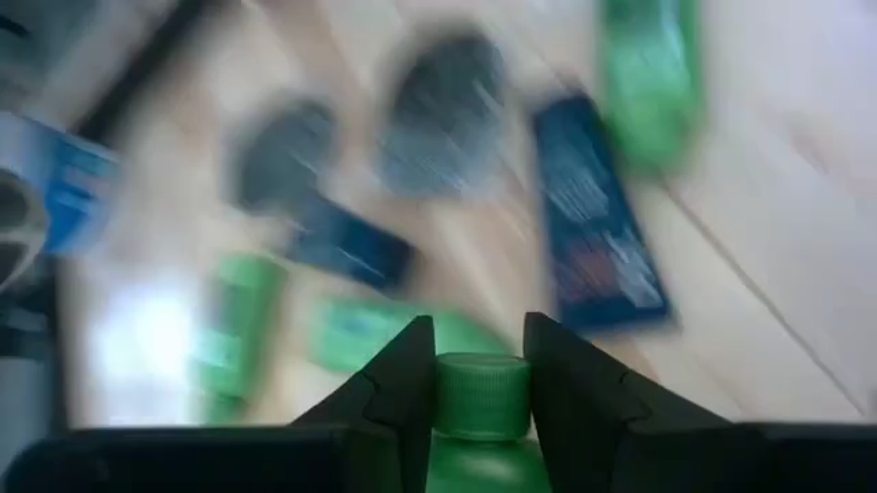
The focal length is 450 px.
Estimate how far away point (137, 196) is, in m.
0.403
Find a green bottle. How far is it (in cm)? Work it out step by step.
Pixel: (650, 67)
Edge pixels: (604, 86), (700, 86)
Apparent size = 700 - 604 = 96 px
Physical size ≈ 3.5 cm
Depth = focal length × physical size / apparent size = 450 × 3.5 / 96 = 16.4 cm
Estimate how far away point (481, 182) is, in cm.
22.3
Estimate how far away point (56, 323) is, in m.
0.402
